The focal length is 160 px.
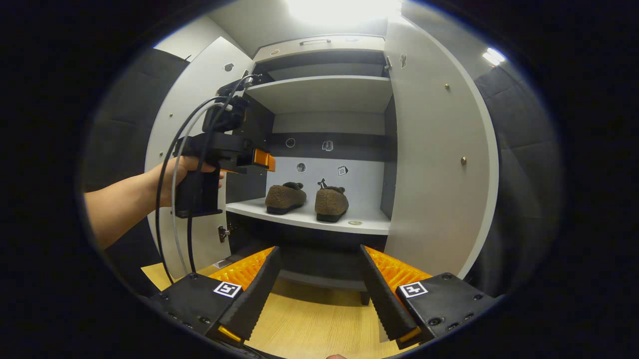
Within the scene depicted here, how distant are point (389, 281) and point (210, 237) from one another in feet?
1.481

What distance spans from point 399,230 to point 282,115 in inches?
27.57

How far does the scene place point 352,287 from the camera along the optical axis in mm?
326

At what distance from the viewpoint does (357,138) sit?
2.037 feet

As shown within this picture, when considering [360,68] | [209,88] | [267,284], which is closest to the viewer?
[267,284]

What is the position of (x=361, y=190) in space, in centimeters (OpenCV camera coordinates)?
(16.3, 3.4, 62.7)

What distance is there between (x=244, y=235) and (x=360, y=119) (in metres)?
0.688

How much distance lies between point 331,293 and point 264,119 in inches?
31.49

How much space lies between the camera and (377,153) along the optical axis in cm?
60.8

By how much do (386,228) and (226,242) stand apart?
1.505ft

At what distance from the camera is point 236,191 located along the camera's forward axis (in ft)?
1.601

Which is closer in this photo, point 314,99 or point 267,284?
point 267,284

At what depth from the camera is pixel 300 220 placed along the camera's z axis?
1.271ft

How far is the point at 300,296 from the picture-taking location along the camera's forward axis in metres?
0.379

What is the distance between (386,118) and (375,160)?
20.1 cm

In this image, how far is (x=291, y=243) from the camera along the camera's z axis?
58.8cm

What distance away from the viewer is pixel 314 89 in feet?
1.452

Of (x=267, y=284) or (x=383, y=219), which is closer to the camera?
(x=267, y=284)

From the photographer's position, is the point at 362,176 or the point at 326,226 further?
the point at 362,176

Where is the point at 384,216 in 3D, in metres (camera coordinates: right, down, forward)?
(0.205, 0.119, 0.473)

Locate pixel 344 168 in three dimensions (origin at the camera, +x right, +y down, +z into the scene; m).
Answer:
(0.097, -0.067, 0.636)

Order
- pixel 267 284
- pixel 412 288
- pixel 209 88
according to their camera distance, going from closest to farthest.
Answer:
1. pixel 412 288
2. pixel 267 284
3. pixel 209 88

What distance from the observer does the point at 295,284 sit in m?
0.442
